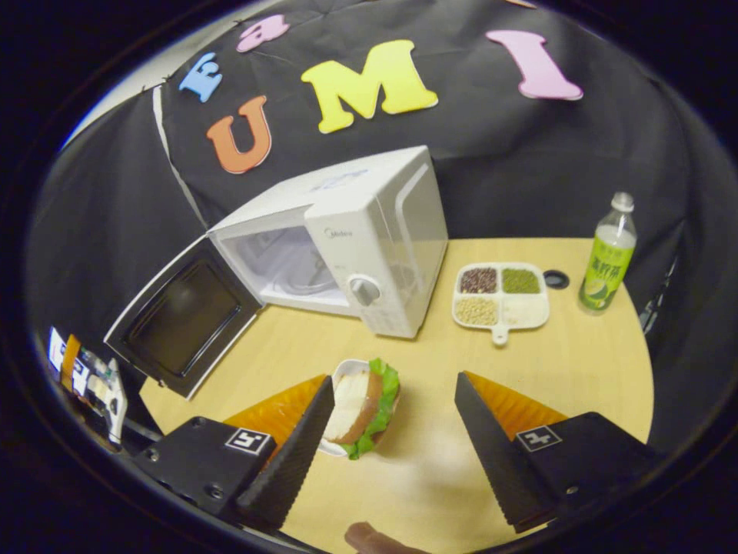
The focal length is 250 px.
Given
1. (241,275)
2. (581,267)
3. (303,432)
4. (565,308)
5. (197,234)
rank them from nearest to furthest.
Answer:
(303,432)
(565,308)
(581,267)
(241,275)
(197,234)

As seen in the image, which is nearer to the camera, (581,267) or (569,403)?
(569,403)

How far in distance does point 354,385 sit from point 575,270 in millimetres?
472

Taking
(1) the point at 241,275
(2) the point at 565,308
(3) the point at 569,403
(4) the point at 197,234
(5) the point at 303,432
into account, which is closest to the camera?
(5) the point at 303,432

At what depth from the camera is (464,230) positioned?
61.1 cm

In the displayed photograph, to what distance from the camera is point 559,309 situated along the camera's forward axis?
316 millimetres

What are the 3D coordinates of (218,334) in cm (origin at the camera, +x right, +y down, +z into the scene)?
(-36.1, 15.1, 49.2)

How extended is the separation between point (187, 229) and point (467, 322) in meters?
1.12

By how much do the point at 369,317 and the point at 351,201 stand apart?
198 mm

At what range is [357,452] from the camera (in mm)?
180

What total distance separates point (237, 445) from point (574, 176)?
2.318 feet

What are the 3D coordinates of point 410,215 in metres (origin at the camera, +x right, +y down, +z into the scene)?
(0.057, -0.097, 0.328)

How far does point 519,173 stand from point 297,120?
62.4 cm

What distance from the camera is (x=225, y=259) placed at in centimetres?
50.5

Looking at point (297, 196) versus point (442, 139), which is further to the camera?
point (442, 139)

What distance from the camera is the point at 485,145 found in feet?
1.45

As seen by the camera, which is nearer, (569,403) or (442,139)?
(569,403)

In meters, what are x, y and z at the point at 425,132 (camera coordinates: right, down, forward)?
(0.129, -0.396, 0.484)

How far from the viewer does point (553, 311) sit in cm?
31.8

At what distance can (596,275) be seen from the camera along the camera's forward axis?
236 millimetres

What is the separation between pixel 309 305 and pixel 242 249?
24.0cm

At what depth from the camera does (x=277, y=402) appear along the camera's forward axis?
0.10m

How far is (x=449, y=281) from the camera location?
1.537 ft
